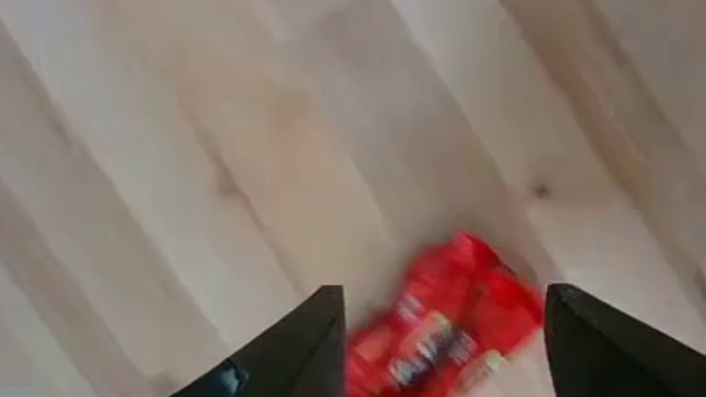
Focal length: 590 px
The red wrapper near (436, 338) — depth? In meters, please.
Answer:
0.207 meters from the camera.
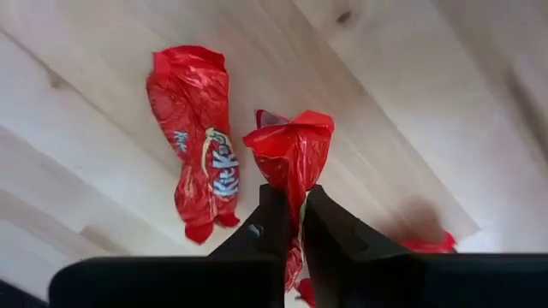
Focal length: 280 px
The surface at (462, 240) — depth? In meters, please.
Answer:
0.140 meters from the camera.
